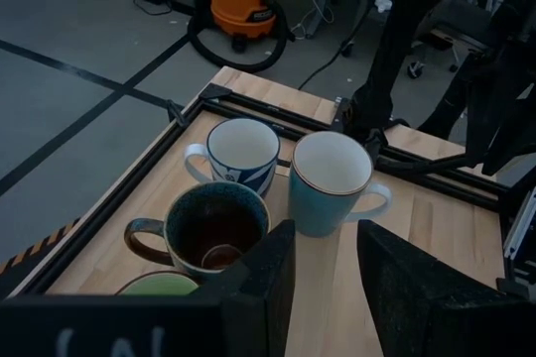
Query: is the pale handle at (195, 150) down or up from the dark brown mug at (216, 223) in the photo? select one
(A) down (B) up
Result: B
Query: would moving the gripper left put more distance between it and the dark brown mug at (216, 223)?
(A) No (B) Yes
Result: A
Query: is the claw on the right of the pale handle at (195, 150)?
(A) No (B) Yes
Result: B
